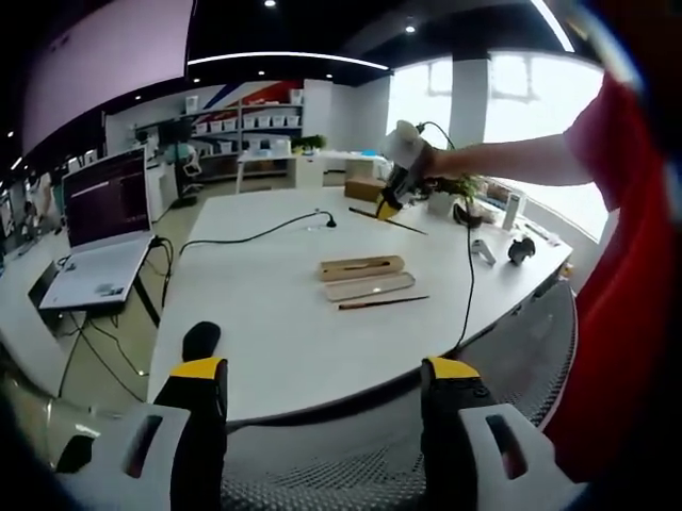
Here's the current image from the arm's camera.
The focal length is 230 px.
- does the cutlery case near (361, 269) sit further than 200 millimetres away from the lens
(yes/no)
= Yes.
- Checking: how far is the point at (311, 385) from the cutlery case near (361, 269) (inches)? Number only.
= 13.0
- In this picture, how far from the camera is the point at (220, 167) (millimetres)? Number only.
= 4874
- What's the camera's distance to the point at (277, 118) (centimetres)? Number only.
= 478.7
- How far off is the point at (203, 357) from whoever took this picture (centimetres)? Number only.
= 31.5
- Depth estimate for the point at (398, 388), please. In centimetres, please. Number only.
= 32.4
